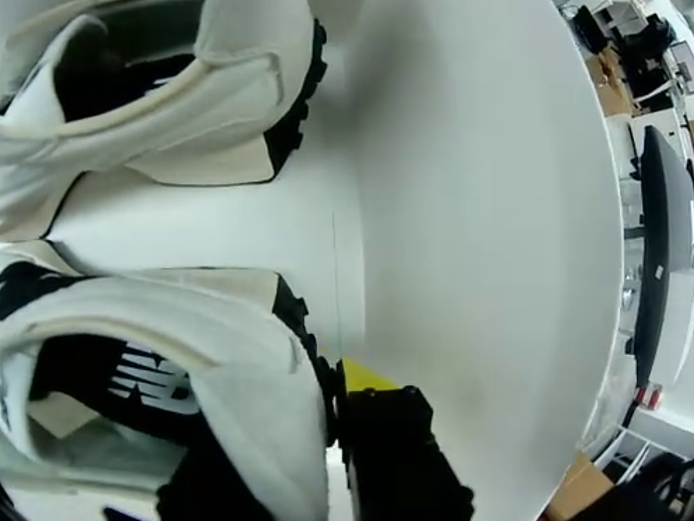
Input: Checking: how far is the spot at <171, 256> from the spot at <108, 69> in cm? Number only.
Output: 11.3
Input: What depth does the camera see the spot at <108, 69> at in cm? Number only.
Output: 8.6
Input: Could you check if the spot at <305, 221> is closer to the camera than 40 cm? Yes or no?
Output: yes
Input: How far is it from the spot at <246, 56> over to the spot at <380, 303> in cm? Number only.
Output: 13.0
